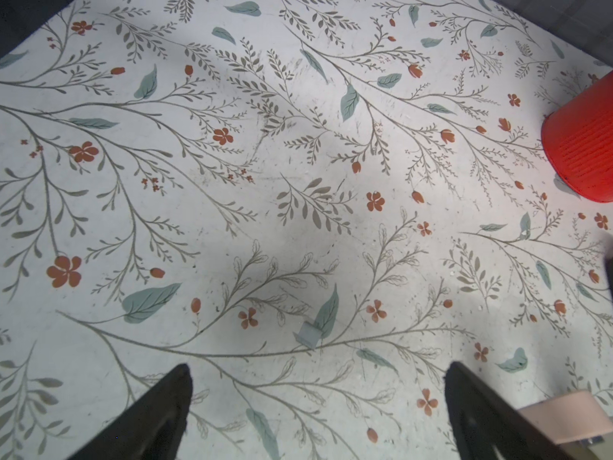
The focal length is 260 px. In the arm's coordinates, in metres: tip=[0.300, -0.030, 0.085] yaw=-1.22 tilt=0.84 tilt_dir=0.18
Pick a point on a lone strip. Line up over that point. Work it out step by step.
Lone strip: at (310, 334)
Where the gripper would land: (293, 361)
Error right in the image ≈ 0.011 m
Error up in the image ≈ 0.015 m
Image right, in the arm's axes = (cos(yaw), sin(yaw)) = (cos(-1.22), sin(-1.22)) = (0.344, -0.939)
Image up, in the arm's axes = (-sin(yaw), cos(yaw)) = (0.939, 0.344)
Move = error right × image right + error up × image up = 0.011 × (0.344, -0.939) + 0.015 × (0.939, 0.344) = (0.018, -0.005) m
Goal = tip + move = (0.300, -0.030) + (0.018, -0.005) = (0.318, -0.035) m
Distance to move = √(0.018² + (-0.005)²) = 0.019 m
Already lined up (within 0.02 m)? 0.019 < 0.02, so yes
